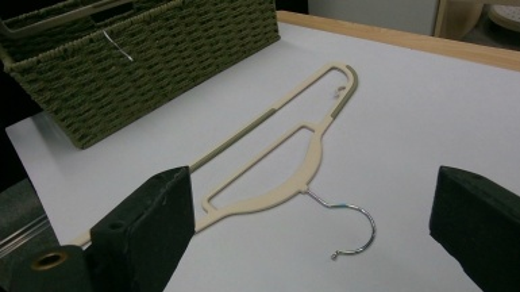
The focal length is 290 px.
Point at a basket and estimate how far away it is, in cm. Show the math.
Location: (184, 38)
Edge pixels: (31, 94), (277, 30)
Apparent size = sqrt((277 - 31)^2 + (94 - 30)^2) = 254 px
Physical size ≈ 37.1 cm
Distance from the camera = focal length * physical size / apparent size = 290 * 37.1 / 254 = 42.4 cm
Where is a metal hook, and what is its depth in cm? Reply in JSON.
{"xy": [349, 253], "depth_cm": 23.0}
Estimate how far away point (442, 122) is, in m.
0.32
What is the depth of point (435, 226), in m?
0.10
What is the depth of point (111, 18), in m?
0.56
